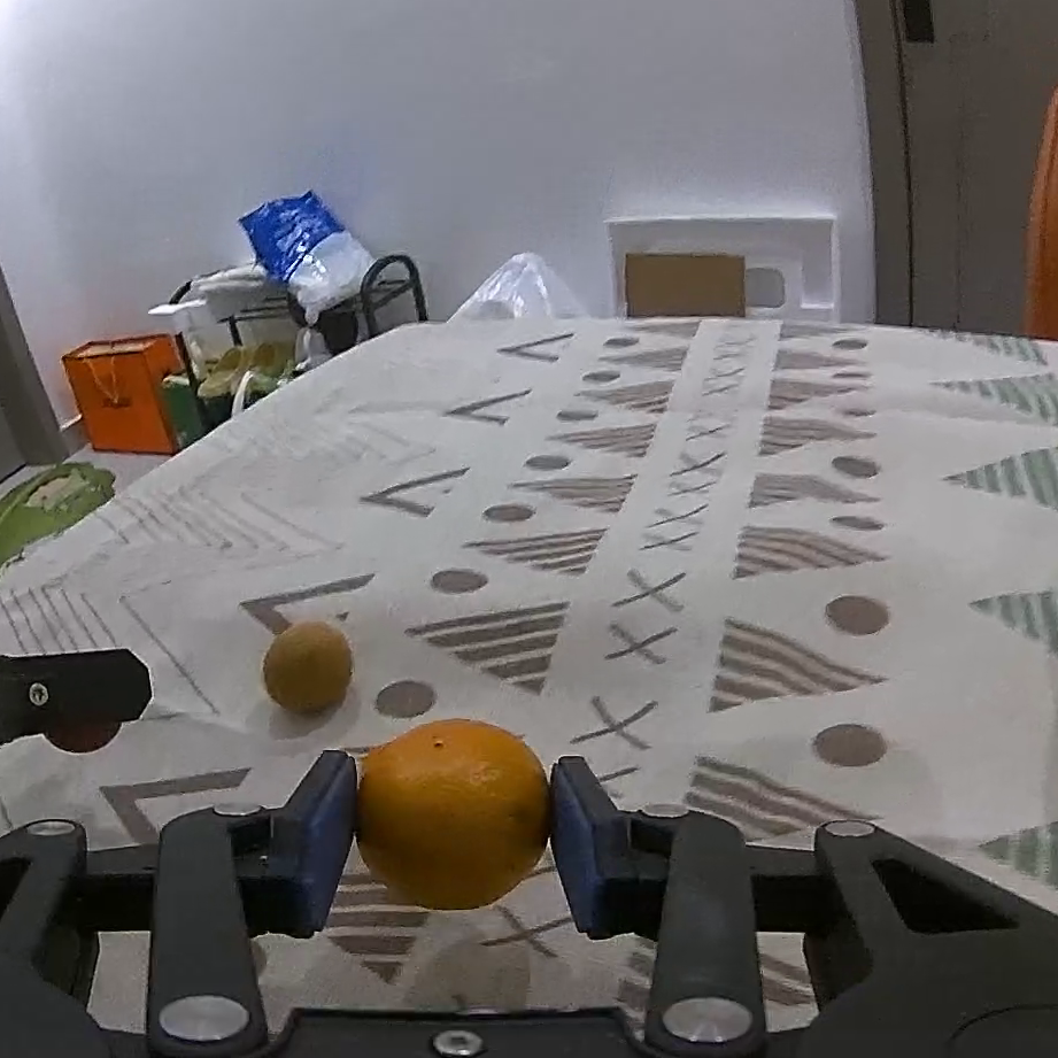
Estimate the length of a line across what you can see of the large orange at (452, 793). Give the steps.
True size ≈ 2.9 cm
Opposite edges: (452, 720), (452, 909)
Apparent size = 909 - 720 = 189 px
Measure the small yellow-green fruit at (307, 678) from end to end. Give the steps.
True size ≈ 2.7 cm
Opposite edges: (307, 623), (307, 715)
Apparent size = 715 - 623 = 92 px
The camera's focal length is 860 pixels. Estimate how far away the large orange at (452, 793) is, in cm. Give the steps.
Depth = focal length · true size / apparent size = 860 · 2.9 / 189 = 13.2 cm
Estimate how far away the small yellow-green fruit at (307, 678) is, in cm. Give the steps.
Depth = focal length · true size / apparent size = 860 · 2.7 / 92 = 25.2 cm
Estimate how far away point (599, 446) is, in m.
0.35
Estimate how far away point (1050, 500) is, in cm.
25.5
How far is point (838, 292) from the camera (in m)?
1.46
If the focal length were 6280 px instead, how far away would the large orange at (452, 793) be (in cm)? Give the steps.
Depth = focal length · true size / apparent size = 6280 · 2.9 / 189 = 96.4 cm
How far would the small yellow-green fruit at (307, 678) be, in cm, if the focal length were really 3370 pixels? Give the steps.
Depth = focal length · true size / apparent size = 3370 · 2.7 / 92 = 98.9 cm
